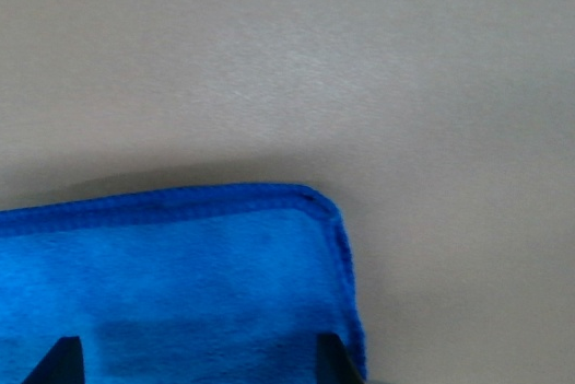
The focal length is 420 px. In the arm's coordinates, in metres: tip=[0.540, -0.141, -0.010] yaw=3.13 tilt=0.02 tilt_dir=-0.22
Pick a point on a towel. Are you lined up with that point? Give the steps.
Towel: pixel (197, 293)
Spot straight below the gripper: (199, 346)
Offset right in the picture ≈ 0.001 m
Offset up in the picture ≈ 0.023 m
Picture right, in the arm's axes = (cos(yaw), sin(yaw)) = (cos(3.13), sin(3.13)) = (-1.000, 0.012)
Picture up, in the arm's axes = (-sin(yaw), cos(yaw)) = (-0.012, -1.000)
Move = offset right × picture right + offset up × picture up = 0.001 × (-1.000, 0.012) + 0.023 × (-0.012, -1.000) = (-0.001, -0.023) m
Target = tip + move = (0.540, -0.141) + (-0.001, -0.023) = (0.539, -0.164) m
Distance to move = √((-0.001)² + (-0.023)²) = 0.023 m
Lined up (within 0.02 m)? 0.023 ≥ 0.02, so no
